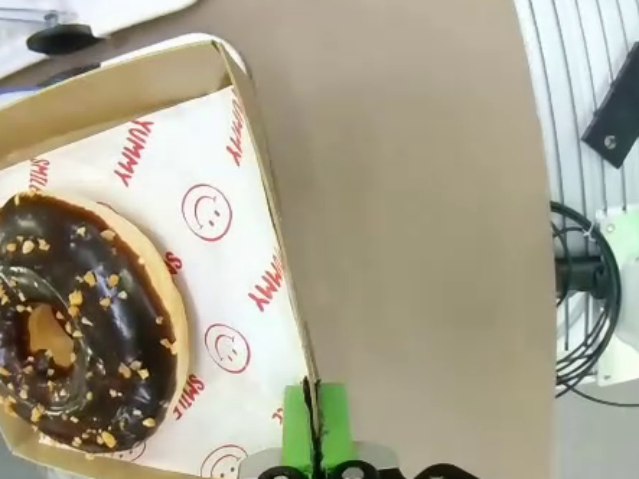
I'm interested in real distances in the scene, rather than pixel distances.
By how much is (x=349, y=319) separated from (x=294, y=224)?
0.348 ft

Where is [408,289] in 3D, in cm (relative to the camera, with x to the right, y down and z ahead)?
(8.4, 4.6, 48.3)

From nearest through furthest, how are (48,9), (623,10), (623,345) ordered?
1. (48,9)
2. (623,10)
3. (623,345)

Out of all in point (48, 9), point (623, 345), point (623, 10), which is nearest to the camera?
point (48, 9)

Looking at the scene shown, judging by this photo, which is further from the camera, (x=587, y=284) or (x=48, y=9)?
(x=587, y=284)

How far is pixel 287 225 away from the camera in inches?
18.70

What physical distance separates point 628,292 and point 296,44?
1.579 ft

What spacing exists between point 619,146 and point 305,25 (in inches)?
15.54

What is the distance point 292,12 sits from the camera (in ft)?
1.386

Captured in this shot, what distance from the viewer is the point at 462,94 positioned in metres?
0.431

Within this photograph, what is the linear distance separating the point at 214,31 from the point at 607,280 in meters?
0.521

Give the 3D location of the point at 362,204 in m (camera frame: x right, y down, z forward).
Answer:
(0.039, -0.032, 0.465)

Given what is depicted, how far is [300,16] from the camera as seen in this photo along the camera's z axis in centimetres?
42.3

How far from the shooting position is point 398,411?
520 mm

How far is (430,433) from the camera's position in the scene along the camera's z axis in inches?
20.65

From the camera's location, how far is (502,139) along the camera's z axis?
17.25 inches

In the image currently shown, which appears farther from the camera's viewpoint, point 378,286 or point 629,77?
point 629,77

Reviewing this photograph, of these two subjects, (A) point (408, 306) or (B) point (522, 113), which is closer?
(B) point (522, 113)

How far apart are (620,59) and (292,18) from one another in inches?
15.98

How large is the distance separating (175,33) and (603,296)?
0.560 meters

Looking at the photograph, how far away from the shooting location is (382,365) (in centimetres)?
50.6

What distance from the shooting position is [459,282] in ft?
1.564

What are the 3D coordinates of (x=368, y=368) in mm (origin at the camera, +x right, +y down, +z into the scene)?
(50, 128, 508)
